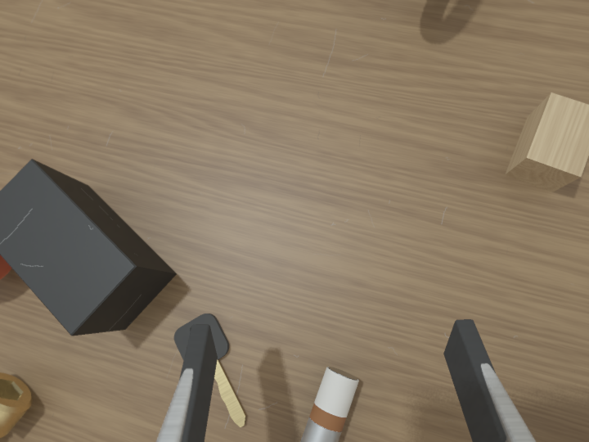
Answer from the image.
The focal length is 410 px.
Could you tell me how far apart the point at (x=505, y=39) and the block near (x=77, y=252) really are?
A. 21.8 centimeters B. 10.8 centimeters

A

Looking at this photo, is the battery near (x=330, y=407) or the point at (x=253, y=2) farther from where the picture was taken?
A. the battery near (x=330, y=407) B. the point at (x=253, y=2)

B

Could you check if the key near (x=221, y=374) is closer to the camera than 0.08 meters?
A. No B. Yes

A

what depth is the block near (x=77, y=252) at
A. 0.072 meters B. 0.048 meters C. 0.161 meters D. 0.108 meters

C

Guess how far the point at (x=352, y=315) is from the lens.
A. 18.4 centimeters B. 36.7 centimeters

A

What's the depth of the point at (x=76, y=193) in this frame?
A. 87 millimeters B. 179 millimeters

B

